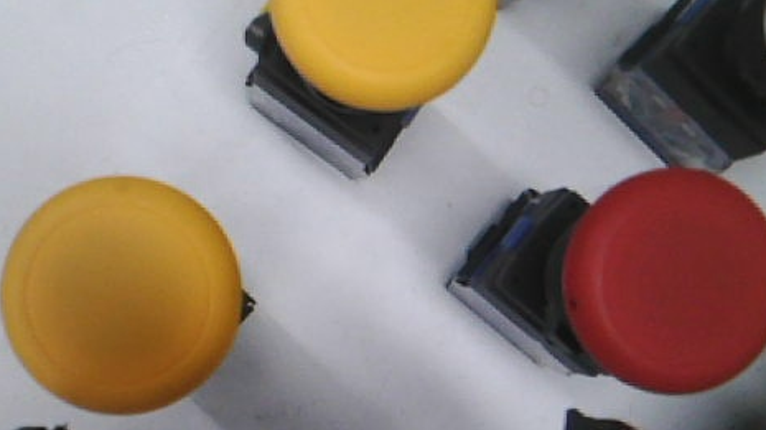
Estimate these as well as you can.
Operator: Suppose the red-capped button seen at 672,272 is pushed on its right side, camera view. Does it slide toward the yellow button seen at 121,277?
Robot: yes
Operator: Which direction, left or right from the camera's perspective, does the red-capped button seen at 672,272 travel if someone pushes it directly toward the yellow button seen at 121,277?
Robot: left
